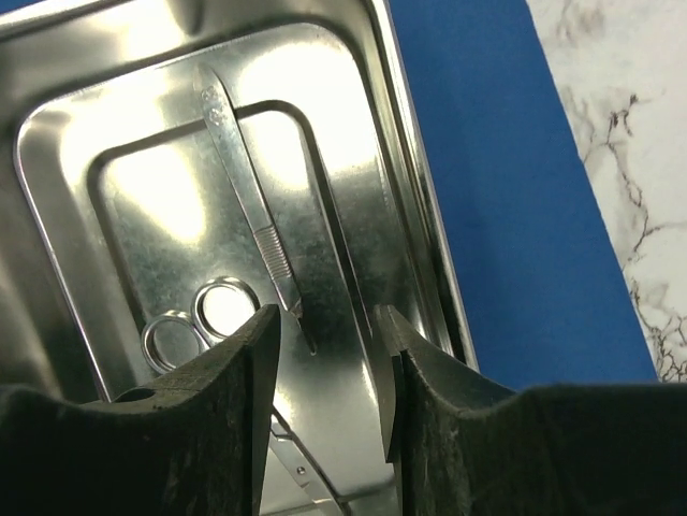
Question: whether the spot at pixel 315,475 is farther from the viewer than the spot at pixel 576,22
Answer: Yes

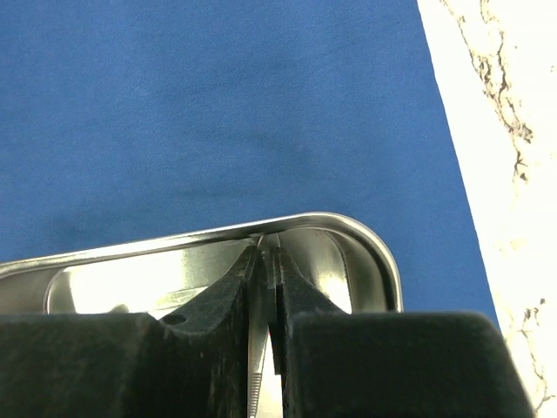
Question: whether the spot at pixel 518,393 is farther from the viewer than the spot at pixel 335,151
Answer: No

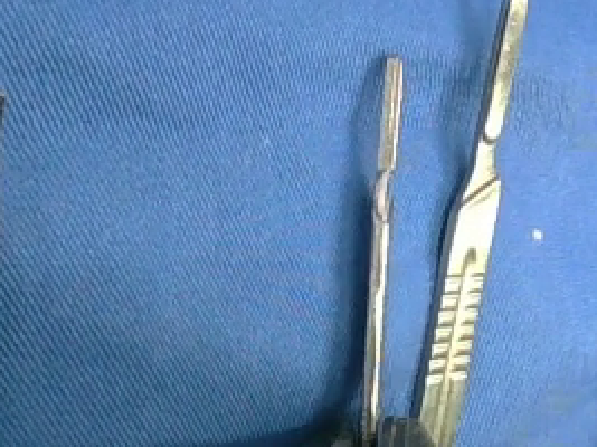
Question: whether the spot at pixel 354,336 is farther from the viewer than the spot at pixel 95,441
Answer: Yes

